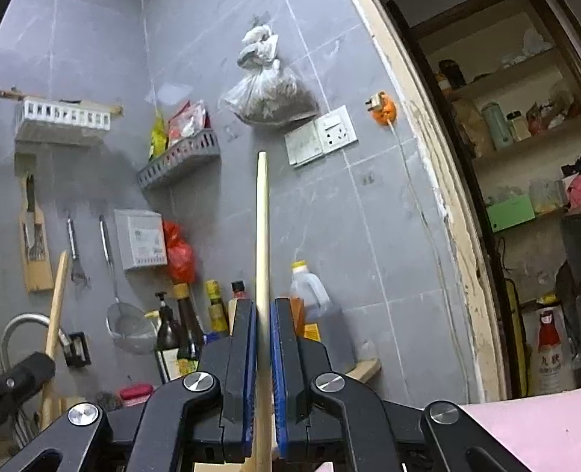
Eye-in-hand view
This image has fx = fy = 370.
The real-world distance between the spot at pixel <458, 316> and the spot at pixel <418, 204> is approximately 9.3 inches.
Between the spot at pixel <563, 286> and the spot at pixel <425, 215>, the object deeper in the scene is the spot at pixel <563, 286>.
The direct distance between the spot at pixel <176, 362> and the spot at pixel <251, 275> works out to 11.5 inches.
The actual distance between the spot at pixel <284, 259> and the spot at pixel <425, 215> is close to 13.7 inches.
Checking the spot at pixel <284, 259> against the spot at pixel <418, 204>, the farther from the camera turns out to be the spot at pixel <284, 259>.
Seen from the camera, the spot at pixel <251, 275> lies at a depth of 37.1 inches.
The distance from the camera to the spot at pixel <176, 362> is 31.3 inches.
